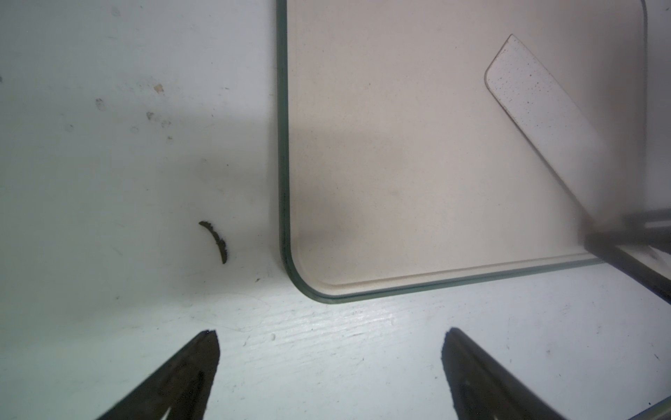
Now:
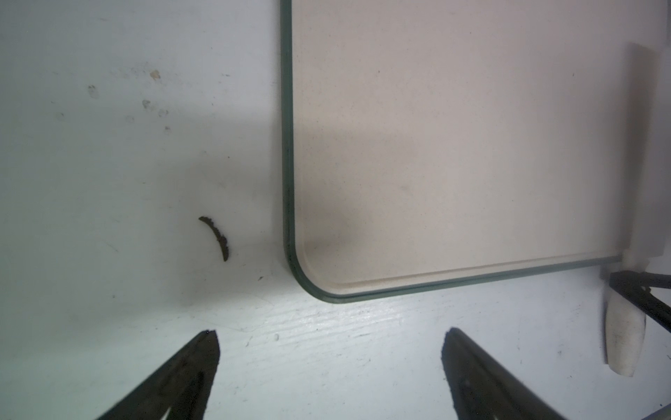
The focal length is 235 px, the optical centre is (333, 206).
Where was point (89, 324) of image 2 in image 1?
[93, 325]
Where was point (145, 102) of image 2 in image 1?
[149, 114]
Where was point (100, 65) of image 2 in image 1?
[107, 79]
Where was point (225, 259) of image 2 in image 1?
[224, 262]
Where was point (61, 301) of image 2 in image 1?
[66, 302]
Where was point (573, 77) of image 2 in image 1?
[554, 88]
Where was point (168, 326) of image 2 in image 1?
[168, 326]
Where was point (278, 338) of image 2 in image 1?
[274, 338]
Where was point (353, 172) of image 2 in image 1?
[346, 178]
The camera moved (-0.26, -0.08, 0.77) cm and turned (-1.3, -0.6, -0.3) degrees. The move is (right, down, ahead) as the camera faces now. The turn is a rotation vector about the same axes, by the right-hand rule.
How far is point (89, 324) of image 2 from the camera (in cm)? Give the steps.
In image 1: (93, 325)
Lens distortion: small, but non-square pixels can throw off triangulation
Depth ≈ 11.8 cm
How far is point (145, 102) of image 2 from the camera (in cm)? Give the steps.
In image 1: (149, 114)
Lens distortion: small
Without the rotation = (149, 114) rotated by (1.3, 0.6, 0.3) degrees = (152, 108)
Parallax in x = 152 - 145 = 7 px, too small to triangulate
Depth ≈ 12.0 cm
